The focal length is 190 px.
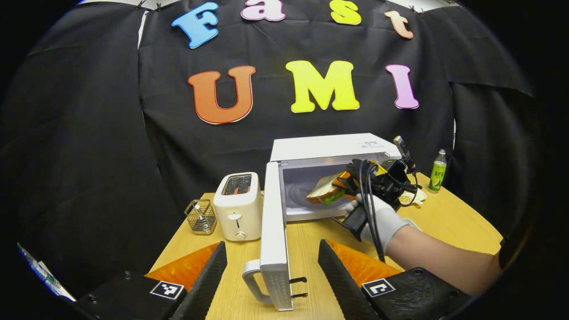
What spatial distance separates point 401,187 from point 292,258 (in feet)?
1.049

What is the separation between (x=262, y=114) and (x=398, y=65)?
81.2 centimetres

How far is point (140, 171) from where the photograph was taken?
616 millimetres

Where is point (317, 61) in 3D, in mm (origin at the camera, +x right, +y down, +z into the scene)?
(163, -527, 756)

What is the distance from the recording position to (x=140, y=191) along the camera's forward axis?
0.607 m

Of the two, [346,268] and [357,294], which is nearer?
[357,294]

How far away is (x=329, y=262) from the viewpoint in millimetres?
117

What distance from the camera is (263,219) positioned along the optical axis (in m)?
0.237

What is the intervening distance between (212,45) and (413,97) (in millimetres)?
1069

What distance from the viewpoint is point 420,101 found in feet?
2.594

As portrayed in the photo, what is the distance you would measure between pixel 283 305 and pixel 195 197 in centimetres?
74.9

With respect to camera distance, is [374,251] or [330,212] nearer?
[374,251]

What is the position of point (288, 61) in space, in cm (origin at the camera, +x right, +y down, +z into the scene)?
(2.6, -51.4, 74.2)

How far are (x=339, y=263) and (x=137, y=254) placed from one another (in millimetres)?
888

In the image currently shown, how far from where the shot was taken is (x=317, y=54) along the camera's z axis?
0.743 meters

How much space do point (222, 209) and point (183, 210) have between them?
562 millimetres

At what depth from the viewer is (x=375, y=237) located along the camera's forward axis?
0.812 feet

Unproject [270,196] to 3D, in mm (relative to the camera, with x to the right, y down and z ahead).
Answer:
(-22, 67, 299)

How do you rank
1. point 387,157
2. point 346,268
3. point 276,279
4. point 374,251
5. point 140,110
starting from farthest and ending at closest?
point 140,110 → point 387,157 → point 374,251 → point 276,279 → point 346,268

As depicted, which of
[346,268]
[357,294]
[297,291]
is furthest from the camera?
[297,291]

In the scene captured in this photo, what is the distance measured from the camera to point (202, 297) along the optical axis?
0.071m

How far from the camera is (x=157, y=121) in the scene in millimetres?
671

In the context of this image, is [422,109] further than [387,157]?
Yes
